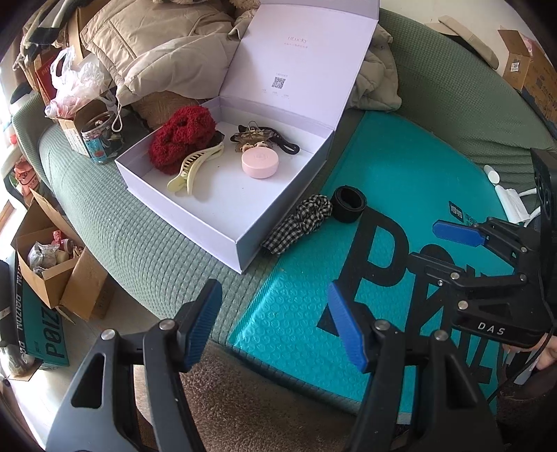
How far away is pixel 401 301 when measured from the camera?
20.5cm

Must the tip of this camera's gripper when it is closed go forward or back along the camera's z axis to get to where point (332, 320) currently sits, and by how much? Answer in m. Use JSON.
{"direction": "forward", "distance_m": 0.059}

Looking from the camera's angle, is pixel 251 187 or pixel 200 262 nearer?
pixel 200 262

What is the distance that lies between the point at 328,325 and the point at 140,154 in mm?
333

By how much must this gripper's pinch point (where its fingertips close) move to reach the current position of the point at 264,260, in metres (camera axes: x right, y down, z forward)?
(-0.012, 0.004, 0.098)

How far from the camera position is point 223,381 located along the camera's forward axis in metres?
0.130

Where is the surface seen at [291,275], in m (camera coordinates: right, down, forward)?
(0.016, 0.052, 0.215)

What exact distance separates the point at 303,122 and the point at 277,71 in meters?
0.103

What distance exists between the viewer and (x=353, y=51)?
232mm

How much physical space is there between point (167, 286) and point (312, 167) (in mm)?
228

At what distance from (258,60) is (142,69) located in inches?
7.68

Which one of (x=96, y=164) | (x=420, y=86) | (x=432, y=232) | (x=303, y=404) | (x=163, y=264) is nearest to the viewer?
(x=303, y=404)

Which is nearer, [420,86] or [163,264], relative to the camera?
[163,264]

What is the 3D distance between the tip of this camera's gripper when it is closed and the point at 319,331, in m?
0.096

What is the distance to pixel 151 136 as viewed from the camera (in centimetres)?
26.5

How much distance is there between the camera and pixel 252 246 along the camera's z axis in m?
0.209

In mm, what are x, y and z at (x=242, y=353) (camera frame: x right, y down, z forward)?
(-30, 118, 169)

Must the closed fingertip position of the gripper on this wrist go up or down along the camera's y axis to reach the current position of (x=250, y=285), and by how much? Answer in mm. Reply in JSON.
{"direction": "down", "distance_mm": 28}

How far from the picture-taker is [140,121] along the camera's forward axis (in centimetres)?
34.9

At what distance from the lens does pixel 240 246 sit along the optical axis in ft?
0.591

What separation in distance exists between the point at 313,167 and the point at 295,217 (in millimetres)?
92

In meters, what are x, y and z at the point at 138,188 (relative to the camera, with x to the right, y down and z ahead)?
(-0.174, -0.045, 0.230)

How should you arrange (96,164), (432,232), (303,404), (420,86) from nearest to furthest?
(303,404) → (432,232) → (96,164) → (420,86)

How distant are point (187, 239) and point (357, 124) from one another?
41.5cm

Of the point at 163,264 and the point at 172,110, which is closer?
the point at 163,264

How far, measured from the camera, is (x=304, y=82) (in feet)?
0.913

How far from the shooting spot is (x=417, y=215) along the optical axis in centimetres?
28.0
